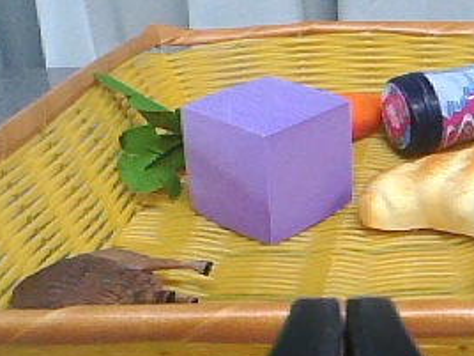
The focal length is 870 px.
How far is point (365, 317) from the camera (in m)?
0.105
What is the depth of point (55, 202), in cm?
37.8
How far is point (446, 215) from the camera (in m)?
0.395
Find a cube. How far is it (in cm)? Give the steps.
Location: (267, 140)
Edge pixels: (188, 168), (350, 152)
Size in the image = sqrt((350 - 188)^2 + (168 - 152)^2) = 163 px
Real size: about 7.9 cm
Distance from the camera = focal length * real size / size in the image = 870 * 7.9 / 163 = 42.2 cm
